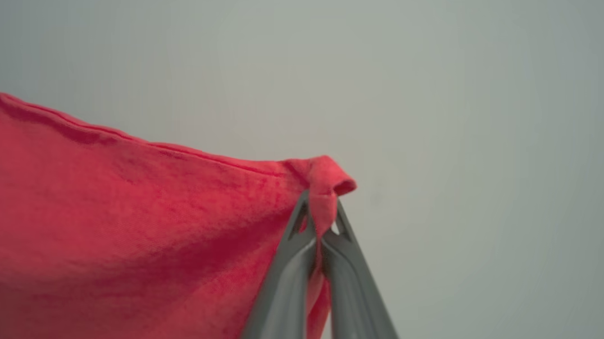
Give me the range from the camera to the spot at pixel (472,72). (in inches) Reply in plain English. -> It's 12.1 inches away.
Please verify whether the lens is less than 6 inches from the spot at pixel (334,97). -> No.
distance from camera to the spot at pixel (411,221)? (in inches) Reply in plain English. -> Looks like 14.2 inches.
Estimate the distance between the camera and the spot at pixel (341,42). (in inches) Reply in plain English. -> Close to 12.3 inches.
Estimate the camera's range to the spot at pixel (563,87). (in inches) Reply in plain English. -> 11.9 inches, roughly.
Depth to the spot at pixel (280,81), please. (in inches) Reply in plain English. -> Approximately 13.3 inches.
Camera-to-spot at pixel (412,163) range? (in inches) Reply in plain English. -> Roughly 13.6 inches from the viewpoint.
Quick check: how far is the spot at pixel (472,72) from the spot at pixel (412,163)? (in inches) Reply in plain English. -> roughly 4.8 inches
